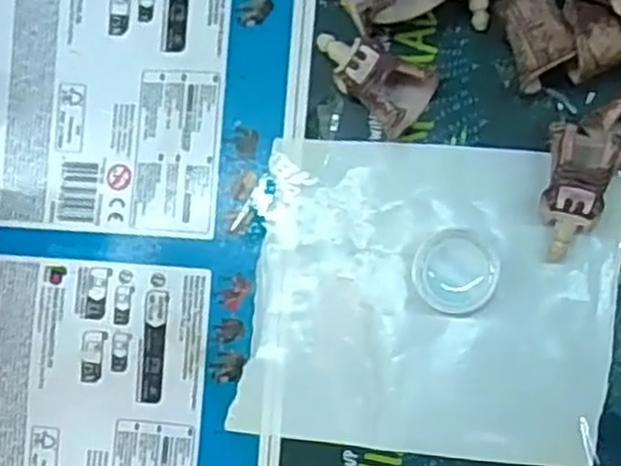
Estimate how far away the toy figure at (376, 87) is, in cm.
29.5
